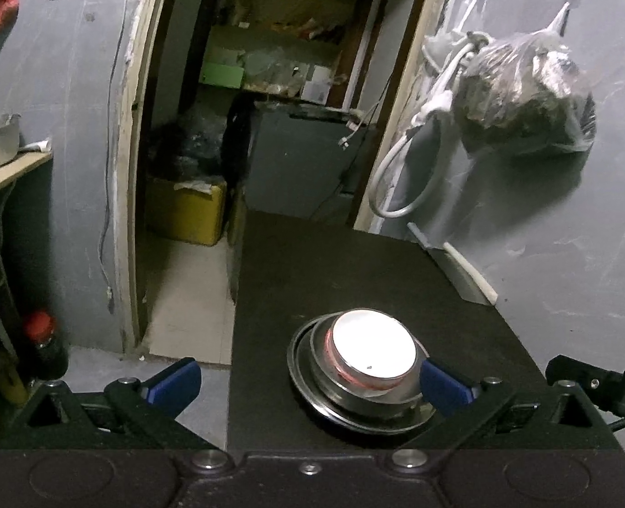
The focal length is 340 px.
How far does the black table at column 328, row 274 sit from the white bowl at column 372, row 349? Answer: 24.4 cm
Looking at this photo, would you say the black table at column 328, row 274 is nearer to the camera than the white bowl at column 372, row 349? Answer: no
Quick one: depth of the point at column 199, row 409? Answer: 103.0 cm
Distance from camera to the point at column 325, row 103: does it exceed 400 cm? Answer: no
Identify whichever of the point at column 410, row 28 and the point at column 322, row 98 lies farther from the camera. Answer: the point at column 322, row 98
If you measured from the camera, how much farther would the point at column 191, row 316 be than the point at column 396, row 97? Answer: 54.9 cm
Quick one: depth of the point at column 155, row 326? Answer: 129.6 cm
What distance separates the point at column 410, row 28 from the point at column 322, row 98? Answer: 117.3 cm
